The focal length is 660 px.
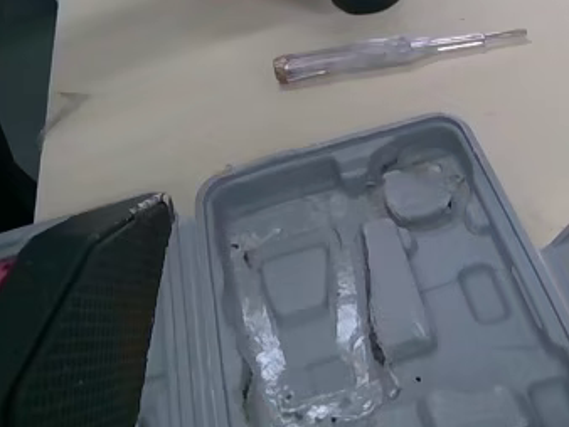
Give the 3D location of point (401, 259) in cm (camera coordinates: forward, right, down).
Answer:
(25.5, 4.5, 1.7)

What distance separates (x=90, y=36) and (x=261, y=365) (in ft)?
0.869

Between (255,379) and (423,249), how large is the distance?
8.1 cm

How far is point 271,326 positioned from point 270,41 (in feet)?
0.613

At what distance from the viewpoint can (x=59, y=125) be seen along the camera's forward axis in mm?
374

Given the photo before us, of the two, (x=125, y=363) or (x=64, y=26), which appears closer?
(x=125, y=363)

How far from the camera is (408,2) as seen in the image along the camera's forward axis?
377 mm

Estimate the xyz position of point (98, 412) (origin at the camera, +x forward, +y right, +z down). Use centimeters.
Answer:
(7.6, -2.0, 2.1)

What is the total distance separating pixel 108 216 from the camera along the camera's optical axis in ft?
0.280

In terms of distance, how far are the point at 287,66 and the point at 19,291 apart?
0.953ft

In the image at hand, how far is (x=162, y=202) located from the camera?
0.324 feet

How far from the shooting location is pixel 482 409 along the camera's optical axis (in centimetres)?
21.4

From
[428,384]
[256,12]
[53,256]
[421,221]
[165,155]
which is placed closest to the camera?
[53,256]

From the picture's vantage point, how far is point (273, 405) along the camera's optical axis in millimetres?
238

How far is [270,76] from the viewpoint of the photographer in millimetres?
360

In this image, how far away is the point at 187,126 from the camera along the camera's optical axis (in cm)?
35.1

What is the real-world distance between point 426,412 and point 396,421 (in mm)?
11

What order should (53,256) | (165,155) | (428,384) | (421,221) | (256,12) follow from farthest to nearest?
(256,12) → (165,155) → (421,221) → (428,384) → (53,256)

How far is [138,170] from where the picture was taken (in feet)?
1.109

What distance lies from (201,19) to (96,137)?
101mm

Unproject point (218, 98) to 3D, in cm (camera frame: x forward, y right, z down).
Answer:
(35.8, -3.6, -6.3)

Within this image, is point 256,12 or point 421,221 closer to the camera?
point 421,221

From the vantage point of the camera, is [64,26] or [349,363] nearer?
[349,363]
